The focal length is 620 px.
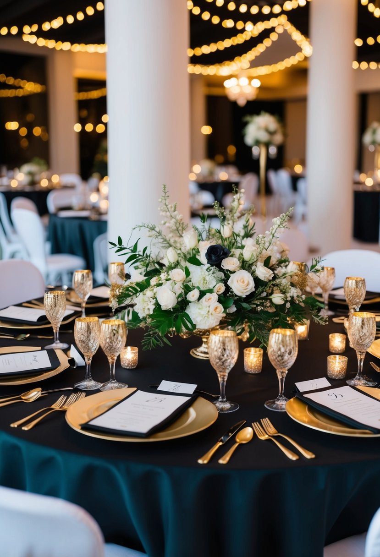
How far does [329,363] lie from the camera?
192 cm

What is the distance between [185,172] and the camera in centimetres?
391

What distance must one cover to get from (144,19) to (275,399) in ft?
8.70

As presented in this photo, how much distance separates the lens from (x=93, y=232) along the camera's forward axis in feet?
19.1

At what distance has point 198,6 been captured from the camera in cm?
955

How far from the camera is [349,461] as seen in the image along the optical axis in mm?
1383

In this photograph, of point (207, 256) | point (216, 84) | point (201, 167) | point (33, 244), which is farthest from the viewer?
point (216, 84)

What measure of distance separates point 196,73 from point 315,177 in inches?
411

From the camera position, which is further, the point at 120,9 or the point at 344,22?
the point at 344,22

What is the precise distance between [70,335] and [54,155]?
11118 mm

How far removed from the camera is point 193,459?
54.9 inches

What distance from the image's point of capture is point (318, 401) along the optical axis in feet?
5.36

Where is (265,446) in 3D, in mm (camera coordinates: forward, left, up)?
(1452, -176, -394)

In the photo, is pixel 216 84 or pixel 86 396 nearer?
pixel 86 396

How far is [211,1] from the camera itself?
9.10m

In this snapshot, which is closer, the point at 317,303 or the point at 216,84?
the point at 317,303

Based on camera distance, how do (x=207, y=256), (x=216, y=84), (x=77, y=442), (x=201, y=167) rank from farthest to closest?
(x=216, y=84) > (x=201, y=167) > (x=207, y=256) > (x=77, y=442)

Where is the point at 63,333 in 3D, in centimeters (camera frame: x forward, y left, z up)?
(244, 50, -22)

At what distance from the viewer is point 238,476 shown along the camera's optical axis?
1349 mm

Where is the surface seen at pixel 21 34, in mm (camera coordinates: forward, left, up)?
(11109, 3028, 4389)

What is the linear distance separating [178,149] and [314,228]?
2.53 metres

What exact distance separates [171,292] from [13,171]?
11.5 meters

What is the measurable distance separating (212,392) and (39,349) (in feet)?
2.23
